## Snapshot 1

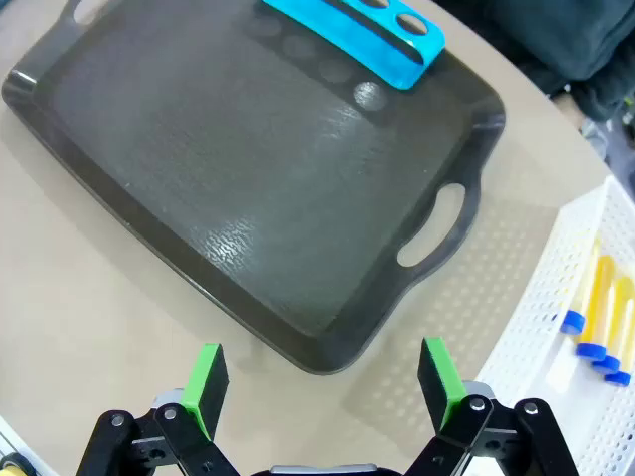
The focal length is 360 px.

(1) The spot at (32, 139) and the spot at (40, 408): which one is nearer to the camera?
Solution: the spot at (40, 408)
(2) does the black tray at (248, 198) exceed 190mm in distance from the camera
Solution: yes
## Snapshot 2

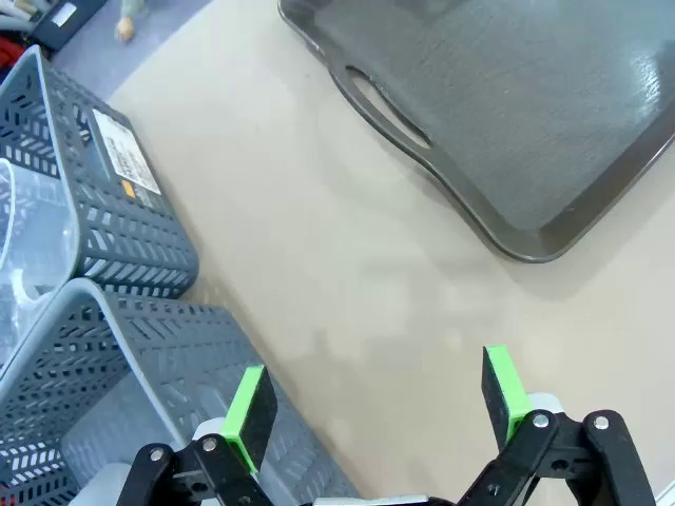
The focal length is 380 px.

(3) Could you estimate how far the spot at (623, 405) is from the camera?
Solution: approximately 200mm
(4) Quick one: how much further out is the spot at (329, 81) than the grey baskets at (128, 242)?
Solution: approximately 75mm
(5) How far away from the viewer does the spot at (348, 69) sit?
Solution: approximately 261mm
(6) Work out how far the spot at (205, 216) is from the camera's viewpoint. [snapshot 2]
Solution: approximately 283mm
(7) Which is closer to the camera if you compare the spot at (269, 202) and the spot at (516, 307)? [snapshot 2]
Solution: the spot at (516, 307)
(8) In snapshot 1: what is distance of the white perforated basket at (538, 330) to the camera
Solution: approximately 233mm
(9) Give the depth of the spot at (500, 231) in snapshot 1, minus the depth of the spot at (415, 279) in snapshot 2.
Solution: 53mm
